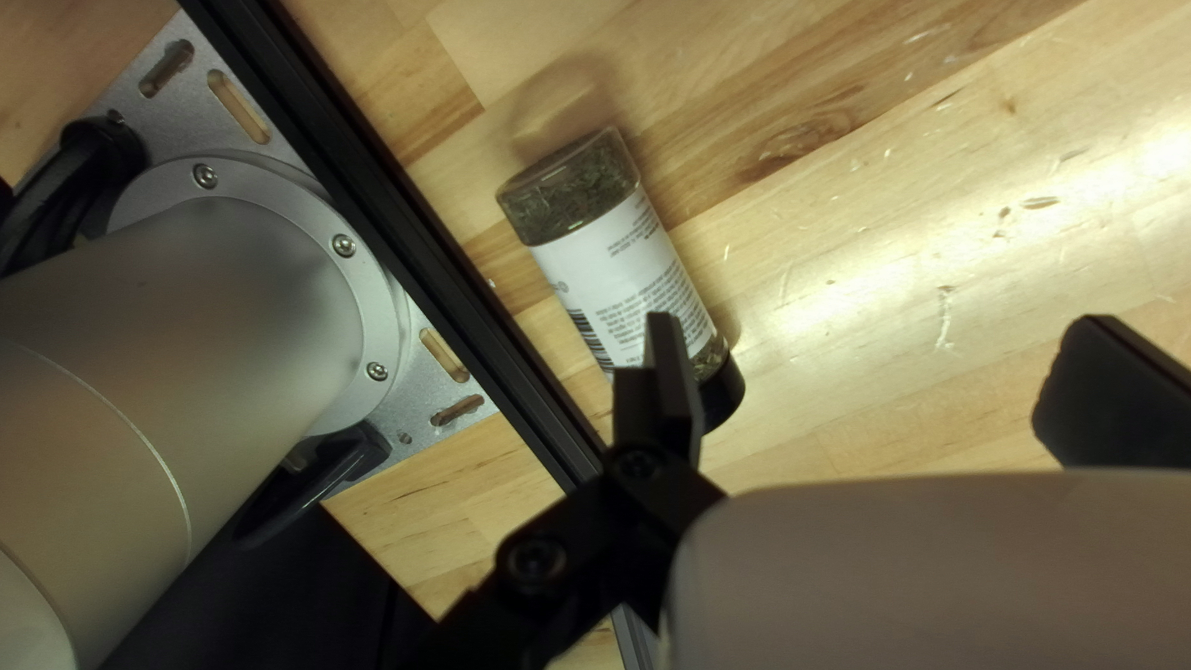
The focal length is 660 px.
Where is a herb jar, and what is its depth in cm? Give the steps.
Location: (621, 266)
Edges: (572, 320), (681, 264)
Apparent size = sqrt((681 - 572)**2 + (320 - 264)**2) = 123 px
Actual size ~ 4.1 cm
Distance = focal length * actual size / apparent size = 660 * 4.1 / 123 = 22.0 cm
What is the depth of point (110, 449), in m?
0.15
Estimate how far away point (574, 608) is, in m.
0.10
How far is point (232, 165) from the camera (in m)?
0.24
